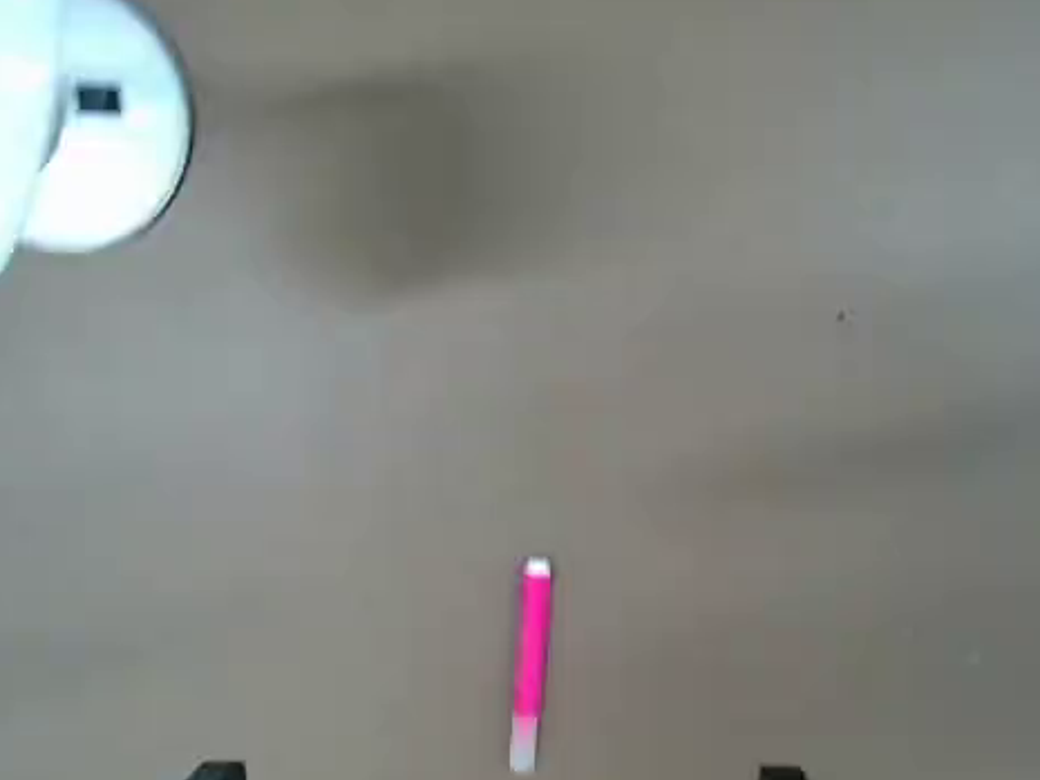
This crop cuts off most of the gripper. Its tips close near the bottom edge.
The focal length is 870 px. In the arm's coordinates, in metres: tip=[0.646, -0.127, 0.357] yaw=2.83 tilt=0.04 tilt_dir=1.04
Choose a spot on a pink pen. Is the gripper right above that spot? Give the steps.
Pink pen: pixel (537, 584)
Where the gripper would land: (555, 485)
Gap right in the picture ~ -0.011 m
Gap up in the picture ~ -0.057 m
Picture right, in the arm's axes = (cos(yaw), sin(yaw)) = (cos(2.83), sin(2.83)) = (-0.952, 0.307)
Picture up, in the arm's axes = (-sin(yaw), cos(yaw)) = (-0.307, -0.952)
Move = gap right * picture right + gap up * picture up = -0.011 * (-0.952, 0.307) + (-0.057) * (-0.307, -0.952) = (0.028, 0.051) m
Goal = tip + move = (0.646, -0.127) + (0.028, 0.051) = (0.674, -0.076) m
Length of the move = sqrt(0.028**2 + 0.051**2) = 0.058 m
Lined up (within 0.02 m)? 0.058 >= 0.02, so no
